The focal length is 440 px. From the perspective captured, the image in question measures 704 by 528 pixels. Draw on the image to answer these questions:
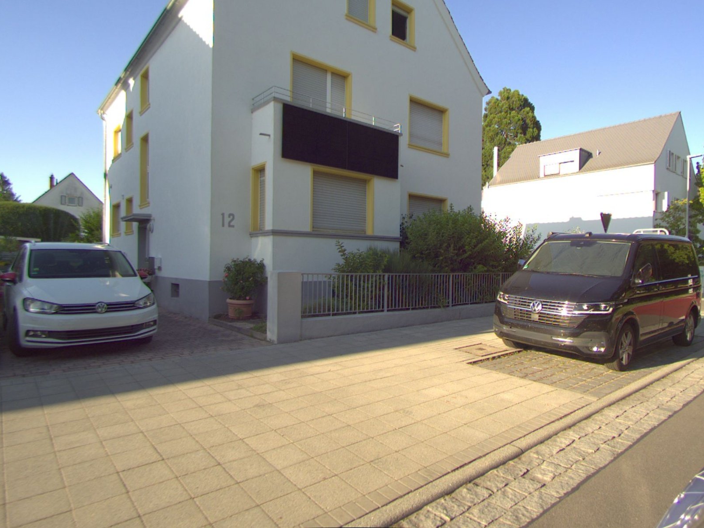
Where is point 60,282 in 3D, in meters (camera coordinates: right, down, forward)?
(-4.23, 0.26, 6.40)

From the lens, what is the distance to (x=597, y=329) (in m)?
5.74

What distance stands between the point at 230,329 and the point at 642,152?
30687 mm

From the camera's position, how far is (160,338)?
7607 millimetres

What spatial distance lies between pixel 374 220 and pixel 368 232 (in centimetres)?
33

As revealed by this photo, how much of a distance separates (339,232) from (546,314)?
541cm

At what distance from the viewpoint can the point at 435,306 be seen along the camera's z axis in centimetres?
1000

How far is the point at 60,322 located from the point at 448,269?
24.6 feet

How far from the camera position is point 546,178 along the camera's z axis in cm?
3243

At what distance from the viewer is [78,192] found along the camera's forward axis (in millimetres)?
56229

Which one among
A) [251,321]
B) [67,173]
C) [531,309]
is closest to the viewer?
[531,309]

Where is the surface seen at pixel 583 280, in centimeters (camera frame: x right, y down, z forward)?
(330, 22, 619)

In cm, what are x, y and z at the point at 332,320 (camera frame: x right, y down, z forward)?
(-35, 99, 788)

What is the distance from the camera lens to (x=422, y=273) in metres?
9.55

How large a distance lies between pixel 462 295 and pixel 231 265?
17.9 feet

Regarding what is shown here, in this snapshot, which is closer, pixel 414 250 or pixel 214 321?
pixel 214 321

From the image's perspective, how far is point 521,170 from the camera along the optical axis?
120 ft

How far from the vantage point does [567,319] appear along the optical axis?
5941 mm

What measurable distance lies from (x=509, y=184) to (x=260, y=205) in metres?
29.1

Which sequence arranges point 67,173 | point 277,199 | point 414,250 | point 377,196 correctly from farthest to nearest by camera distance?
point 67,173 > point 377,196 > point 414,250 > point 277,199

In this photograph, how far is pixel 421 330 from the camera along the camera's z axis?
8533 millimetres

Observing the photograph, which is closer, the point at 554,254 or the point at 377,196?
the point at 554,254
